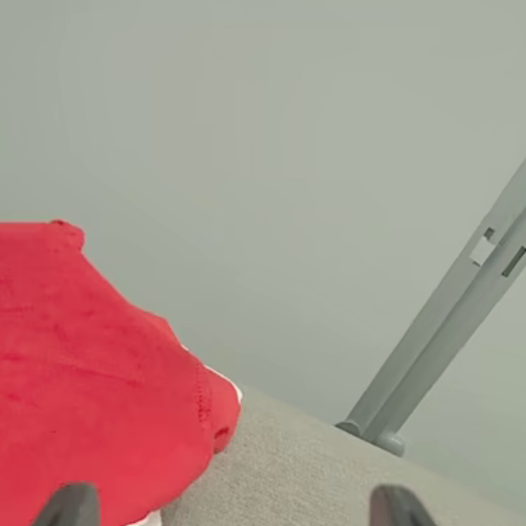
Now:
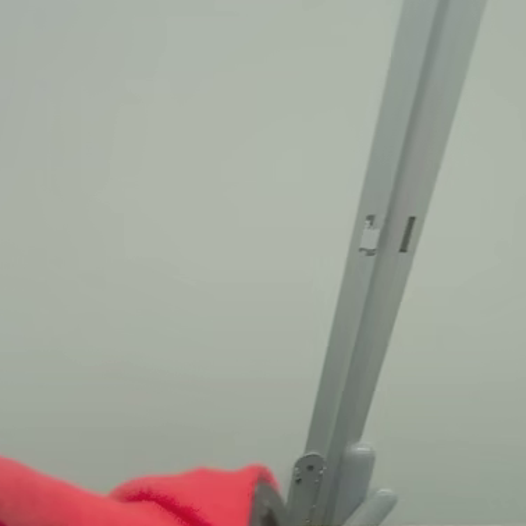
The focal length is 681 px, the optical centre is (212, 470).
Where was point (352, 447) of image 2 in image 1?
[389, 435]
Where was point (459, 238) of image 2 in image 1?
out of view
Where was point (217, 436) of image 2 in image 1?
[282, 370]
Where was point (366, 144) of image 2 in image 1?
[513, 165]
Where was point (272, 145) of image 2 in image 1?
[437, 132]
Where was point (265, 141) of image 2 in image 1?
[433, 126]
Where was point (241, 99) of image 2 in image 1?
[429, 82]
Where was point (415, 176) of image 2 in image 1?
out of view
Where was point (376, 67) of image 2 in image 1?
out of view
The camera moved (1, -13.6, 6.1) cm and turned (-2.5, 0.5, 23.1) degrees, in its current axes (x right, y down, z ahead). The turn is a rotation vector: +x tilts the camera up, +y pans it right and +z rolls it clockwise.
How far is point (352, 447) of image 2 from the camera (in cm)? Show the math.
Match in image 1: (389, 435)
Lens distortion: small
Corrected for the turn = (389, 435) rotated by (2.5, -0.5, -23.1) degrees = (350, 340)
Disparity in y = 340 - 447 = -107 px
Pixels from centre = 340 - 470 = -130 px
Depth = (focal length × move down - pixels from centre × move ahead) / disparity = (681 × (-13.6) - (-130) × 6.1) / (-107) = (-9261.6 - (-793)) / (-107) = -8468.6 / (-107) = 79.1 cm
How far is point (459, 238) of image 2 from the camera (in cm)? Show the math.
Match in image 1: out of view, so can't triangulate
Depth ≈ 66.5 cm
